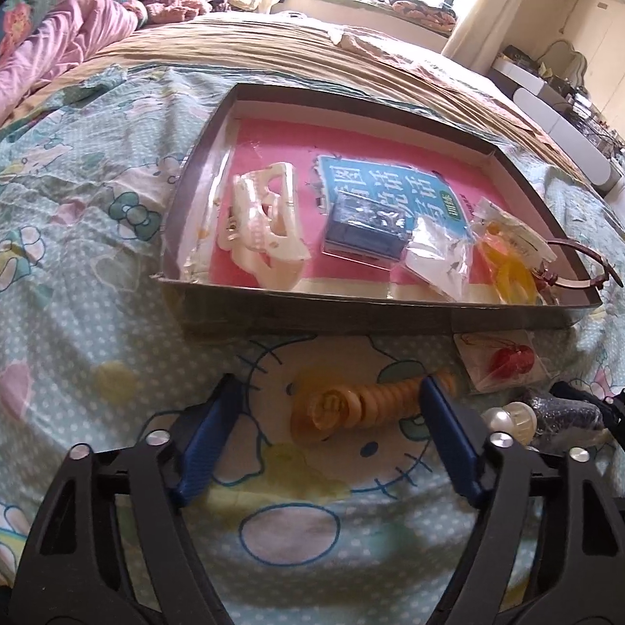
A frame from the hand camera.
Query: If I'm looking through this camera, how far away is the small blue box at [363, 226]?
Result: 14.6 centimetres
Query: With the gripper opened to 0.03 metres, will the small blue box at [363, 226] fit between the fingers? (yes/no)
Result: no
